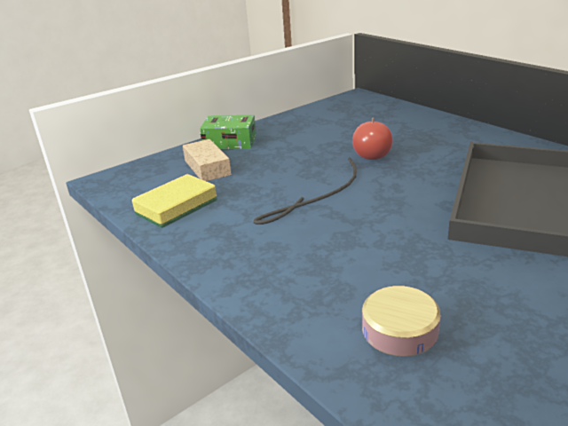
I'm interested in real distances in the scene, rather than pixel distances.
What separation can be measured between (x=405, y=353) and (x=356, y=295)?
0.12 metres

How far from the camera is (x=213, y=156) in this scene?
99.0cm

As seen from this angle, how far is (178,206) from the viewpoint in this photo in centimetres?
85.8

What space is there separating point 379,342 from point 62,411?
4.046 feet

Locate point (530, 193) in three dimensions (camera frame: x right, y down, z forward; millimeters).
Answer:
(397, -32, 857)

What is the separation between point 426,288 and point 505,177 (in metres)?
0.35

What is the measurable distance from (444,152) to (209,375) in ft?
2.91

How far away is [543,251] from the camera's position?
28.20 inches

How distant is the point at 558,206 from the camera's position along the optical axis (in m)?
0.81

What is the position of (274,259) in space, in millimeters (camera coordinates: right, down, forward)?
(-13, 64, 753)

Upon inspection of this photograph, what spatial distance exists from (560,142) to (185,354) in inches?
39.57

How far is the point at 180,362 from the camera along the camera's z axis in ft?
4.62

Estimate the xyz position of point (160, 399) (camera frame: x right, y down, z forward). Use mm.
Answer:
(-314, 475, 1409)

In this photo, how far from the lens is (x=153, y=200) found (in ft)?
2.85

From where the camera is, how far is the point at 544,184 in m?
0.88

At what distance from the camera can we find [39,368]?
1.66 m

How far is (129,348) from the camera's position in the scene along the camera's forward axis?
1.29 m

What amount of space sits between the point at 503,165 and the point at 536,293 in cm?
36.2
